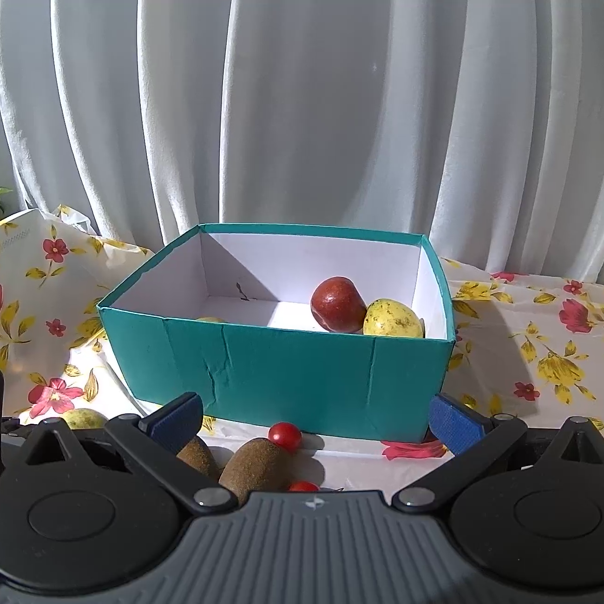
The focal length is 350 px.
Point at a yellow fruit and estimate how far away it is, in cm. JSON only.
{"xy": [391, 318], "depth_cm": 33.5}
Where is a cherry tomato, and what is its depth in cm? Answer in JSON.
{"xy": [285, 436], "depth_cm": 26.3}
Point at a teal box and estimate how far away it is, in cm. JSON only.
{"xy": [287, 372], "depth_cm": 24.8}
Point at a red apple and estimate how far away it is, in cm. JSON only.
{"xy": [338, 305], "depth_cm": 36.2}
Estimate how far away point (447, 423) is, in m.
0.11
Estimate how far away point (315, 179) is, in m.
0.50
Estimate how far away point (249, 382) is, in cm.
26.2
